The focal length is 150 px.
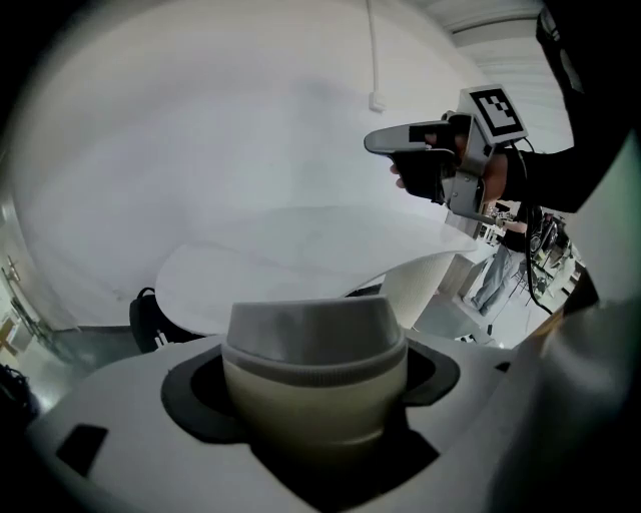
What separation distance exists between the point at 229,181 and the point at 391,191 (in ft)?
2.579

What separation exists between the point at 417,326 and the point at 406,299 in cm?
44.8

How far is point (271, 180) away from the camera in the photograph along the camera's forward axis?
0.549 meters

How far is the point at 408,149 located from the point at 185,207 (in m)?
0.746

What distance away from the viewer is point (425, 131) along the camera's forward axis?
0.118 m

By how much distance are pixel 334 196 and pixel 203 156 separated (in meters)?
0.568

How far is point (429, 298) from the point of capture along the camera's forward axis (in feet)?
2.076

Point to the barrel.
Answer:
[313,367]

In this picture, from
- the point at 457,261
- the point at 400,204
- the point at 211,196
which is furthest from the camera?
the point at 457,261

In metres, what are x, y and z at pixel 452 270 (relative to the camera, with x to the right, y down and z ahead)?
(1.118, 0.121, 1.037)

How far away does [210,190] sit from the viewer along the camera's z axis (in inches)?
19.46

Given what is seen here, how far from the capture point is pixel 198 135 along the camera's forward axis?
0.369 meters

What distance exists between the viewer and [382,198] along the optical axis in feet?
2.502

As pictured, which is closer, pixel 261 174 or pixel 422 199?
pixel 261 174

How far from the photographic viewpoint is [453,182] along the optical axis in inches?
5.36

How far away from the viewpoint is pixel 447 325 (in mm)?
855

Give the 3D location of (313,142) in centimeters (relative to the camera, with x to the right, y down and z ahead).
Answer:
(-2.3, -44.7, 51.6)

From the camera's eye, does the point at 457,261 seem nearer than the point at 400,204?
No
